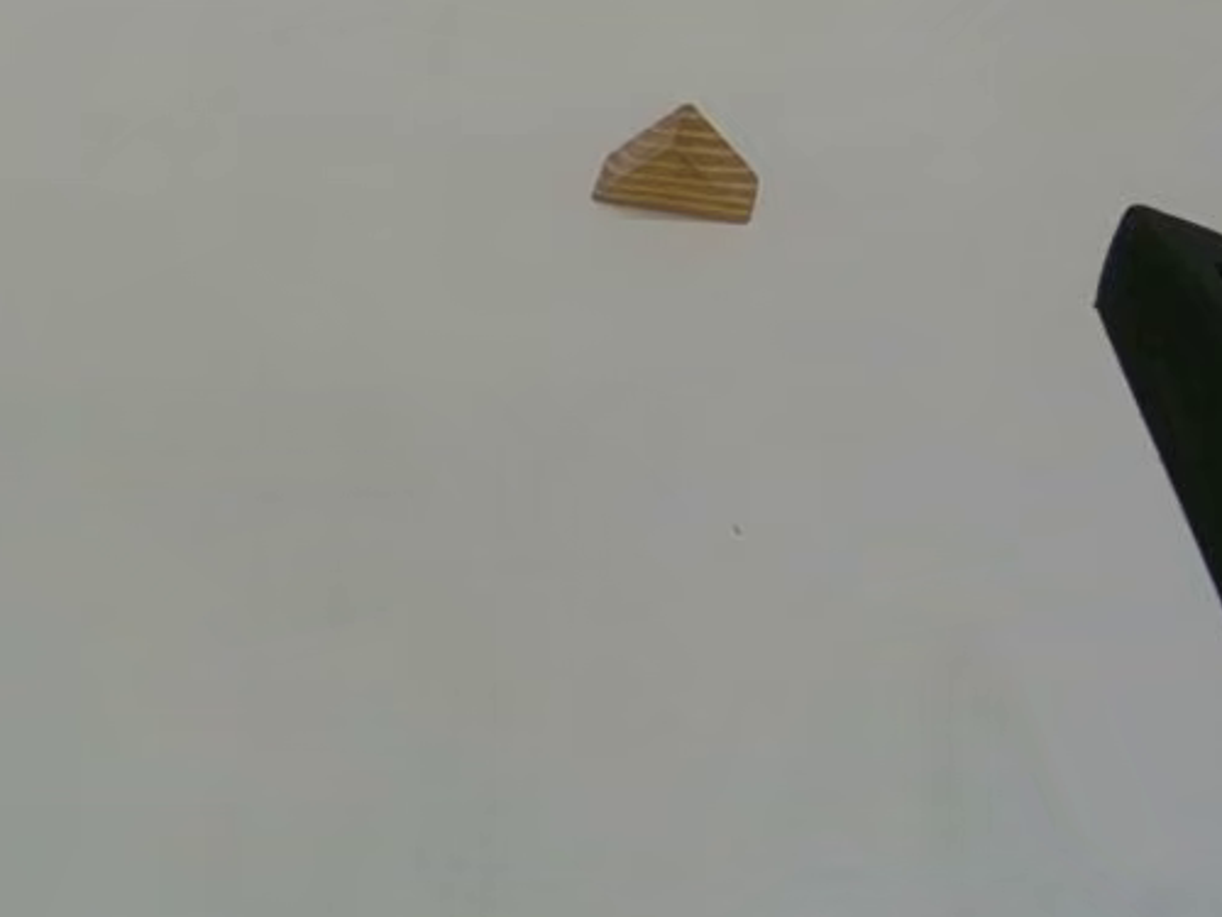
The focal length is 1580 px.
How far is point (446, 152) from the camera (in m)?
0.509
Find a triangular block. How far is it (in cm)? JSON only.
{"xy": [670, 169], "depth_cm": 47.9}
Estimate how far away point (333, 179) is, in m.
0.501
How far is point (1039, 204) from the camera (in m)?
0.477
